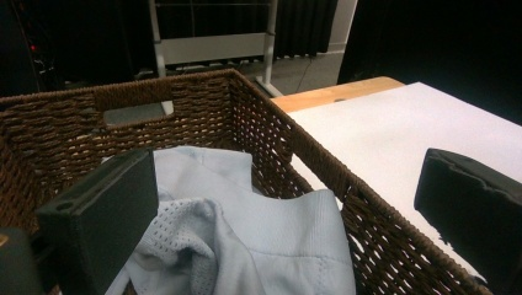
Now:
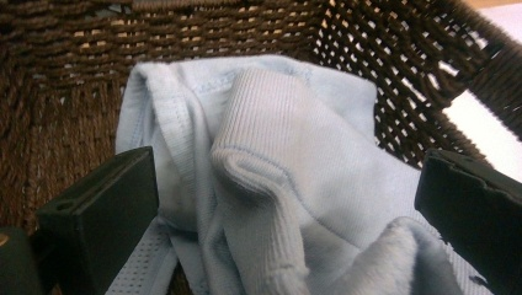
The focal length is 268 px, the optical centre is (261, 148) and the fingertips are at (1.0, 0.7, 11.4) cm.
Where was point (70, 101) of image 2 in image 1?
[62, 190]
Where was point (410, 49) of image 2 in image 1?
[270, 133]
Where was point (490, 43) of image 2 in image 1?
[290, 126]
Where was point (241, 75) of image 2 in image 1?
[158, 156]
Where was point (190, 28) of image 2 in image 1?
[143, 136]
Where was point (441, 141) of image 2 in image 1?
[294, 182]
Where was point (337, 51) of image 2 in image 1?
[244, 137]
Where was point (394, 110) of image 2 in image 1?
[273, 168]
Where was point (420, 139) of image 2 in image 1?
[287, 183]
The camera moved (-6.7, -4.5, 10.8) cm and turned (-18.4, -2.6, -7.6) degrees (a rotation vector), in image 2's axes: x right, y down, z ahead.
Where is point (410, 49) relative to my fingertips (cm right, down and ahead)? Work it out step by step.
In image 1: (270, 133)
Lens distortion: small
Corrected for the turn = (270, 133) rotated by (18.4, 2.6, 7.6) degrees = (291, 44)
Parallax in x = 291 - 410 = -119 px
Pixels from centre = 291 - 261 = 30 px
Depth = (focal length × move right - pixels from centre × move ahead) / parallax = (268 × (-6.7) - 30 × 10.8) / (-119) = (-1795.6 - 324) / (-119) = -2119.6 / (-119) = 17.8 cm
Right of the camera = (x - centre x) × depth / focal length = (410 - 261) × 17.8 / 268 = 9.9 cm
Down from the camera = (y - centre y) × depth / focal length = (49 - 148) × 17.8 / 268 = -6.6 cm
From the fingertips = (right, down, depth) - fingertips = (9.9, -6.6, 17.8) - (1.0, 0.7, 11.4) = (8.9, -7.3, 6.4) cm
Is that point where the fingertips would close? no
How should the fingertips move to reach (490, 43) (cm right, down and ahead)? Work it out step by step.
In image 1: (290, 126)
Lens distortion: small
Corrected for the turn = (290, 126) rotated by (18.4, 2.6, 7.6) degrees = (314, 39)
Parallax in x = 314 - 490 = -176 px
Pixels from centre = 314 - 261 = 53 px
Depth = (focal length × move right - pixels from centre × move ahead) / parallax = (268 × (-6.7) - 53 × 10.8) / (-176) = (-1795.6 - 572.4) / (-176) = -2368 / (-176) = 13.5 cm
Right of the camera ≈ 11.7 cm
Down from the camera ≈ -5.3 cm
From the fingertips = (right, down, depth) - fingertips = (11.7, -5.3, 13.5) - (1.0, 0.7, 11.4) = (10.7, -6.0, 2.1) cm
Is that point where the fingertips would close? no
